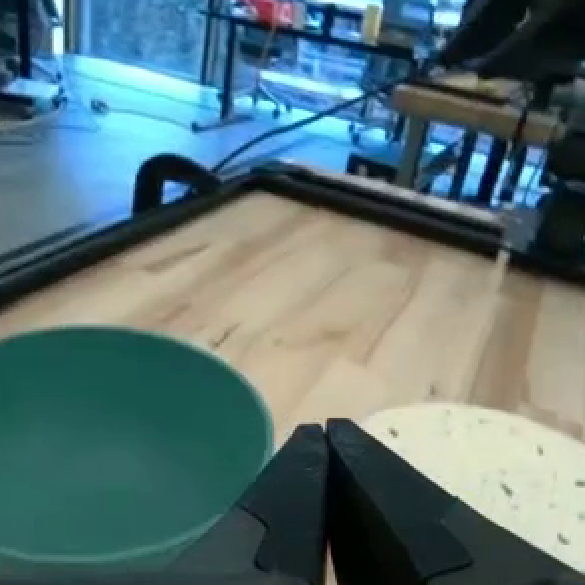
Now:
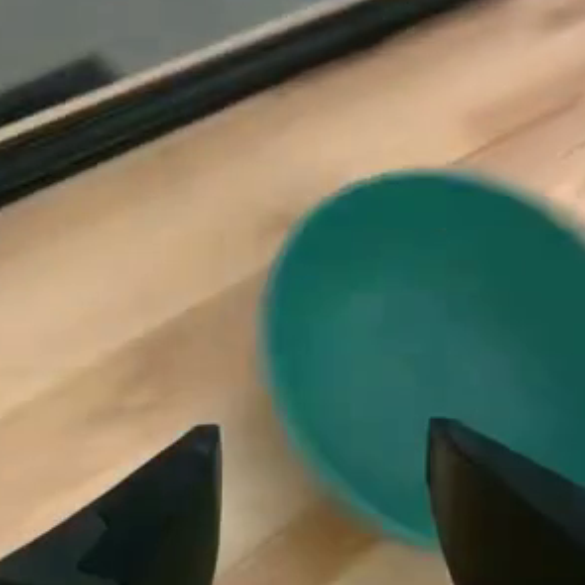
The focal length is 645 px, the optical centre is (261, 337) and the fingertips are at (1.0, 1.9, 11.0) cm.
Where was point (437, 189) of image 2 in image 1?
[51, 340]
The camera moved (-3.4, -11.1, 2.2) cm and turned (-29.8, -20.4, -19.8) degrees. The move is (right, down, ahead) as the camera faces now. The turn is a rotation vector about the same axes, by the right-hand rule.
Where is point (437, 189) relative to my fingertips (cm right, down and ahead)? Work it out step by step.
Same point in image 1: (51, 340)
Lens distortion: small
Without the rotation = (51, 340) rotated by (29.8, 20.4, 19.8) degrees = (351, -58)
Disparity in y = -58 - 189 = -247 px
Pixels from centre = -58 - 337 = -395 px
Depth = (focal length * move down - pixels from centre * move ahead) / disparity = (645 * (-11.1) - (-395) * 2.2) / (-247) = (-7159.5 - (-869)) / (-247) = -6290.5 / (-247) = 25.5 cm
Right of the camera = (x - centre x) * depth / focal length = (437 - 261) * 25.5 / 645 = 7.0 cm
Down from the camera = (y - centre y) * depth / focal length = (189 - 337) * 25.5 / 645 = -5.9 cm
From the fingertips = (right, down, depth) - fingertips = (7.0, -5.9, 25.5) - (1.0, 1.9, 11.0) = (6.0, -7.8, 14.5) cm
Between the fingers? no
